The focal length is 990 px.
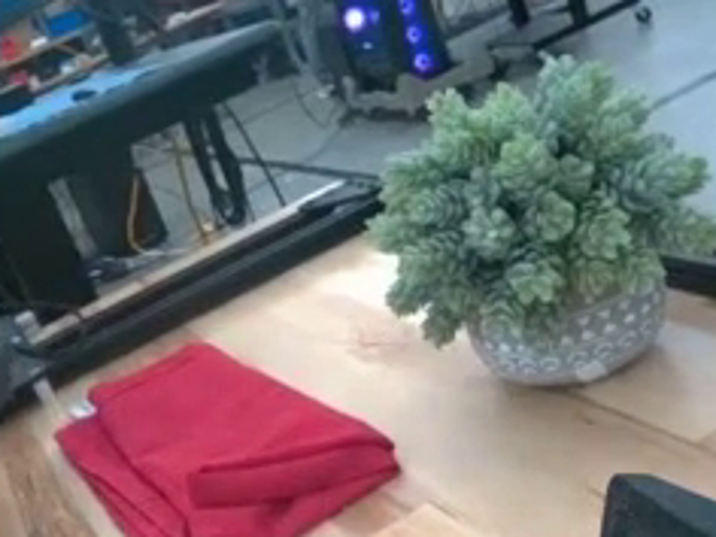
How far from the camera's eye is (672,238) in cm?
44.9

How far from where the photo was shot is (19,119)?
125.6 cm

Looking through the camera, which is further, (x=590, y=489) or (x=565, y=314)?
(x=565, y=314)

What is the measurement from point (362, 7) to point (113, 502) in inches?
158.64

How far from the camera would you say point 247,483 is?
1.488ft

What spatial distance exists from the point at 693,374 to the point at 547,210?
0.113 metres

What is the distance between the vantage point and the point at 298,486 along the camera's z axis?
458 mm

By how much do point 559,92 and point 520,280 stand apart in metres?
0.087

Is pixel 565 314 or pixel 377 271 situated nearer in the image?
pixel 565 314

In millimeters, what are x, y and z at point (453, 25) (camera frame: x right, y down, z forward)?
(408, -1095, 4698)

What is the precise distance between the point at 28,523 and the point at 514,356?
288 millimetres

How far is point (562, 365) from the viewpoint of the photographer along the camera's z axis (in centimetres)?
47.2

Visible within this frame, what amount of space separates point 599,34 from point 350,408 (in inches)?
181.26

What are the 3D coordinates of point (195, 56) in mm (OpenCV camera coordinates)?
(-209, -268, 1253)

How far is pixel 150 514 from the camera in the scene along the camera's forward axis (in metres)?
0.487

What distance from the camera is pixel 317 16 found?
4.434m

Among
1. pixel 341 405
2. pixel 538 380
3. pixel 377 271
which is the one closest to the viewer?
pixel 538 380

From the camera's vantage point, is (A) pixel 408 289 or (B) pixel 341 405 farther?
(B) pixel 341 405

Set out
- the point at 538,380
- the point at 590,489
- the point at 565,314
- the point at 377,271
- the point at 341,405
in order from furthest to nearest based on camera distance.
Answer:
the point at 377,271
the point at 341,405
the point at 538,380
the point at 565,314
the point at 590,489

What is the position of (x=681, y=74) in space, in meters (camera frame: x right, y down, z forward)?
(1.162, -0.704, 3.917)

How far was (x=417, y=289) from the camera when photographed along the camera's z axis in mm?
471

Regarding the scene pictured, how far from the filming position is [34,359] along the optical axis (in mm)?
748

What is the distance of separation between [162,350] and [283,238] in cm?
17.2
